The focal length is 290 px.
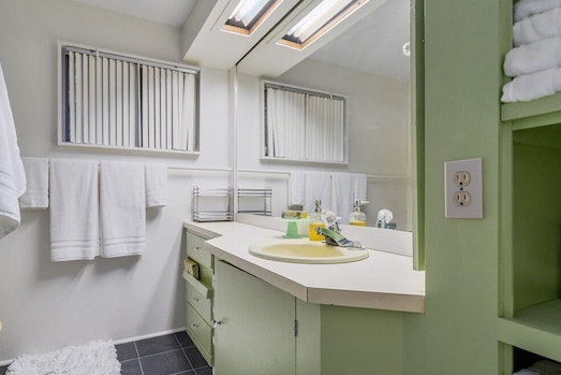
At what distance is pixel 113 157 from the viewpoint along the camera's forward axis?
6.43ft

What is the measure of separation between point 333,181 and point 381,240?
1.53 feet

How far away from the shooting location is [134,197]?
1933 mm

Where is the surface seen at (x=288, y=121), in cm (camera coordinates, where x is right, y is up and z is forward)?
(4, 42, 193)

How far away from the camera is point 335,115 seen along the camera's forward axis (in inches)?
61.3

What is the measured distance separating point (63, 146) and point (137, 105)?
1.84ft

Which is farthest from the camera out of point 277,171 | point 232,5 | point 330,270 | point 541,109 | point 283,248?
point 277,171

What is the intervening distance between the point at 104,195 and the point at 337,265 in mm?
1663

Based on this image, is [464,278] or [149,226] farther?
[149,226]

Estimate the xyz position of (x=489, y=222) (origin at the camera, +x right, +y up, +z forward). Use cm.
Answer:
(38, -7, 56)

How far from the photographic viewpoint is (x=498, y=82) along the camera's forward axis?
0.56 metres

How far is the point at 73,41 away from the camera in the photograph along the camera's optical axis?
190 centimetres

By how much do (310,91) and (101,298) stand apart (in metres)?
1.95

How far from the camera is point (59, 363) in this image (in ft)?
5.12

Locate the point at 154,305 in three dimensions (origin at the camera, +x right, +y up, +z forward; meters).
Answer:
(-0.95, -0.89, 2.06)

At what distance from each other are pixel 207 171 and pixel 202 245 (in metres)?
0.73

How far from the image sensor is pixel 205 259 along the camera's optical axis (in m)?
1.69

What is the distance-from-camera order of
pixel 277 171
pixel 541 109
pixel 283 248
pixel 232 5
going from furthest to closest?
pixel 277 171 → pixel 232 5 → pixel 283 248 → pixel 541 109

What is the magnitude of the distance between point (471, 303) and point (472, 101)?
1.26 ft

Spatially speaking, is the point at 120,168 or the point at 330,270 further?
the point at 120,168

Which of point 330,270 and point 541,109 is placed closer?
point 541,109

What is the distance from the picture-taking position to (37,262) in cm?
171

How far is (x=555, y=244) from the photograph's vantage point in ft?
2.18
